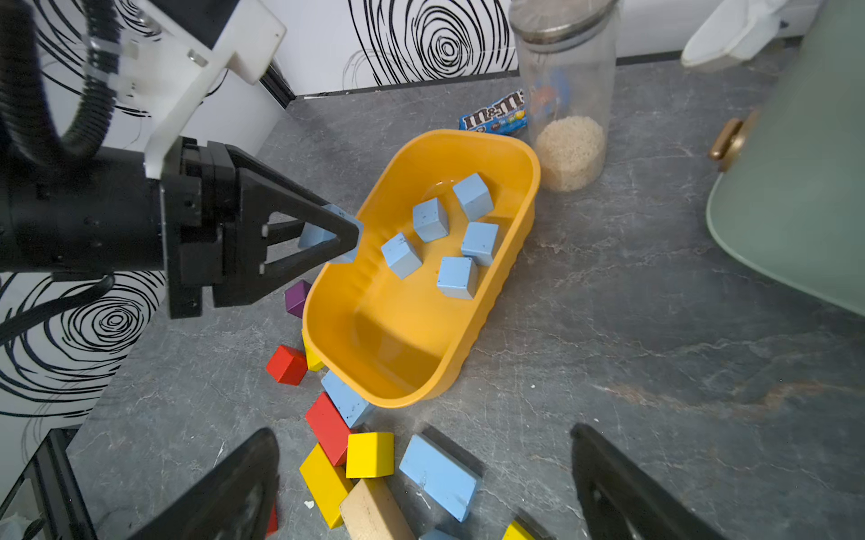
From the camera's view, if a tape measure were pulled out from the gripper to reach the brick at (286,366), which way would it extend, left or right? Left.
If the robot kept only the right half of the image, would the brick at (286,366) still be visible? No.
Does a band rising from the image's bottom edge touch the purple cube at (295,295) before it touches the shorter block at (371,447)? No.
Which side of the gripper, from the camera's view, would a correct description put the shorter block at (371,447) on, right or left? Left.
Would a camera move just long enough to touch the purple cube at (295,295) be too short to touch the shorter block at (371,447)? No.
